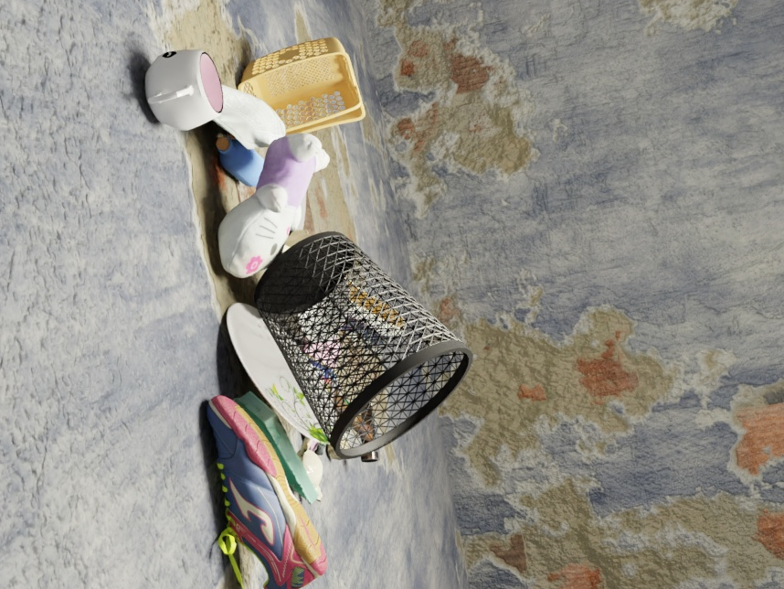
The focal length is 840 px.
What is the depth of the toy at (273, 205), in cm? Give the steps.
Endpoints: (316, 137), (229, 274)
Real size ≈ 21.7 cm
Size in pixels = √((316 − 229)² + (274 − 137)²) = 162 px
Distance from the camera = focal length × real size / size in pixels = 840 × 21.7 / 162 = 112.5 cm
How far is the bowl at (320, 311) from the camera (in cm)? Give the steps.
Endpoints: (339, 283), (339, 340)
Real size ≈ 9.3 cm
Size in pixels = 340 − 283 = 57 px
Distance from the camera = focal length × real size / size in pixels = 840 × 9.3 / 57 = 137.1 cm
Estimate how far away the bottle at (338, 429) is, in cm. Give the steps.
Endpoints: (343, 406), (342, 459)
Real size ≈ 9.6 cm
Size in pixels = √((343 − 342)² + (459 − 406)²) = 53 px
Distance from the camera = focal length × real size / size in pixels = 840 × 9.6 / 53 = 152.2 cm
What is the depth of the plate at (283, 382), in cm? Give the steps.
Endpoints: (235, 303), (310, 438)
Real size ≈ 21.0 cm
Size in pixels = √((310 − 235)² + (438 − 303)²) = 154 px
Distance from the camera = focal length × real size / size in pixels = 840 × 21.0 / 154 = 114.5 cm
